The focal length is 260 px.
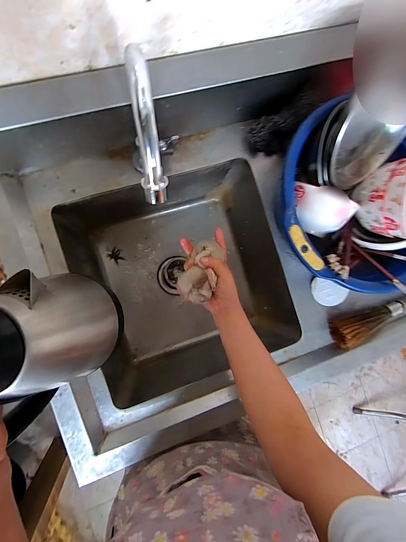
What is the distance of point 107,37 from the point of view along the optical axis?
1.044 ft

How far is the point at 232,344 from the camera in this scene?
434 mm

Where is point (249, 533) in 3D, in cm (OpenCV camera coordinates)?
(3.7, 21.2, 21.3)

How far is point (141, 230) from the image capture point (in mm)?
751

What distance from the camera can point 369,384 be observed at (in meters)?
1.436

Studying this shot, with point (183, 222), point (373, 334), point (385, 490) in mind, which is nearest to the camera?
point (373, 334)

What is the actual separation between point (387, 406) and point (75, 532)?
1.647 metres

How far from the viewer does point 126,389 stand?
0.558 m

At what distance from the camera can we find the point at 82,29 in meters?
0.299

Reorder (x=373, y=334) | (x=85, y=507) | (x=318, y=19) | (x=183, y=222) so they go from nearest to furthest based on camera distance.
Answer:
(x=318, y=19) → (x=373, y=334) → (x=183, y=222) → (x=85, y=507)

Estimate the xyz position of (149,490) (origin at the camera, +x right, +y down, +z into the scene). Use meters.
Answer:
(-0.085, 0.349, 0.418)

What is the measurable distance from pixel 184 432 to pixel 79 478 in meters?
0.192

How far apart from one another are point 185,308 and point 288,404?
438 mm

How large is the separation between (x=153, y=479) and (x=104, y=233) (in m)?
0.576

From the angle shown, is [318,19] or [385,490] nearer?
[318,19]

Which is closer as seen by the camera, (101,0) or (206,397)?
(101,0)

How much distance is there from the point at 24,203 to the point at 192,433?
0.533 m

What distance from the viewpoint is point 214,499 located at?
264 mm

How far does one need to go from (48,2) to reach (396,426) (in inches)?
79.64

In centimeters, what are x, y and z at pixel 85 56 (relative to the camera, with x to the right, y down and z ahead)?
(-14.9, -27.3, 33.5)

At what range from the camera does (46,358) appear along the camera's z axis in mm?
261

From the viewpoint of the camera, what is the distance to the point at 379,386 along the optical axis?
4.737ft

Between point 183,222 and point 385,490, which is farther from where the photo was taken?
point 385,490
